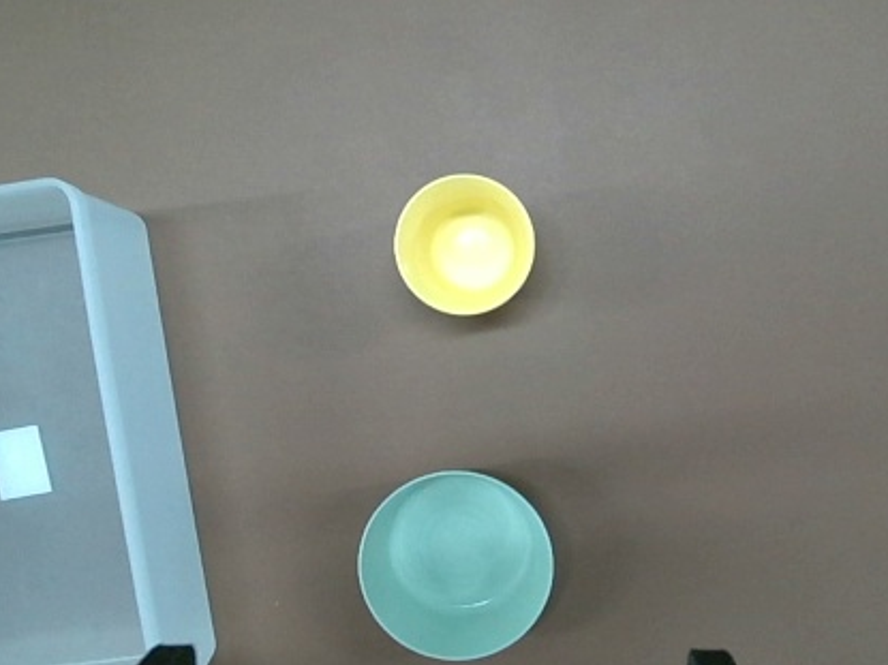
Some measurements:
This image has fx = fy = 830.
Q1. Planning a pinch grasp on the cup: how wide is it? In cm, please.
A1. 8.1

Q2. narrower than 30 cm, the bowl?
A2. Yes.

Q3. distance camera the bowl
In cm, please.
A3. 54.1

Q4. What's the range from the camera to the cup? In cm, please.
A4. 51.8

